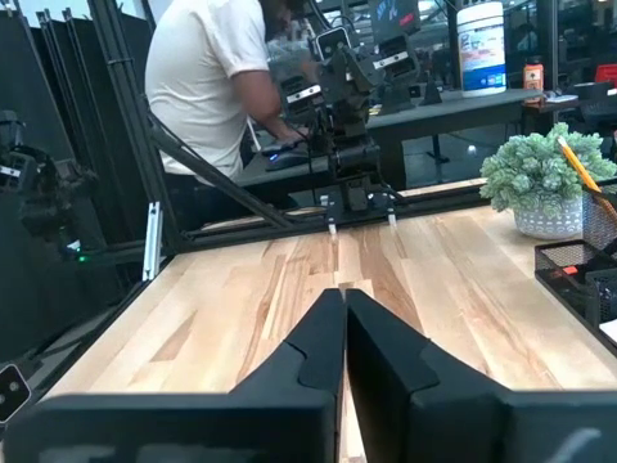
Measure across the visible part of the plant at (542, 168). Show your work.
True span ≈ 10.0 cm
Opposite edges: (519, 136), (566, 200)
Span in the image = √((566 − 519)² + (200 − 136)²) = 79 px
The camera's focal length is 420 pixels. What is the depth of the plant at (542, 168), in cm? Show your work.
Depth = focal length × true span ÷ span in the image = 420 × 10.0 ÷ 79 = 53.2 cm
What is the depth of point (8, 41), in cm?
212.9
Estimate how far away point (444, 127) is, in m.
1.009
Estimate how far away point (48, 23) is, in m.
2.358
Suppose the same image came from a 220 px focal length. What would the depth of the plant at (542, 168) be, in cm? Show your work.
Depth = focal length × true span ÷ span in the image = 220 × 10.0 ÷ 79 = 27.8 cm
